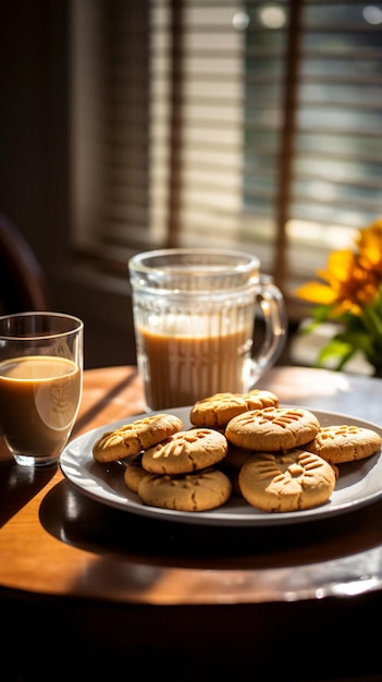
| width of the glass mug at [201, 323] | 12.1 centimeters |
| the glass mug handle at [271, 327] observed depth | 115.4 centimeters |
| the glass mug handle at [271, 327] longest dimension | 8.8 centimeters |
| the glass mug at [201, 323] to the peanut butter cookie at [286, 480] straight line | 28.1 centimeters |
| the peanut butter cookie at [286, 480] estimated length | 5.7 centimeters |
